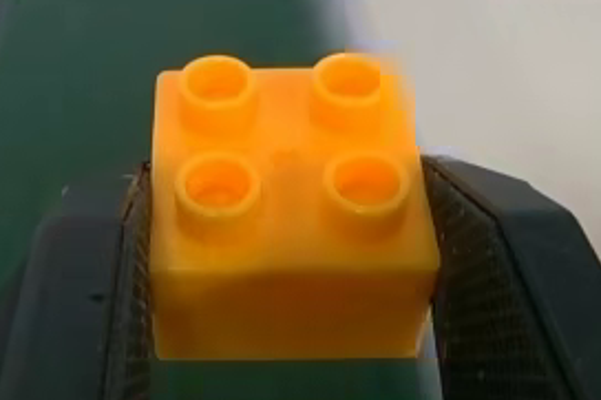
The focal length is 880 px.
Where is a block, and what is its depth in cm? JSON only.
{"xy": [294, 248], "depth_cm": 8.9}
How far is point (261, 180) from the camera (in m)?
0.095
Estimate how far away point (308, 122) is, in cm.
10.1
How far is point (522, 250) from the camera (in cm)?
7.2
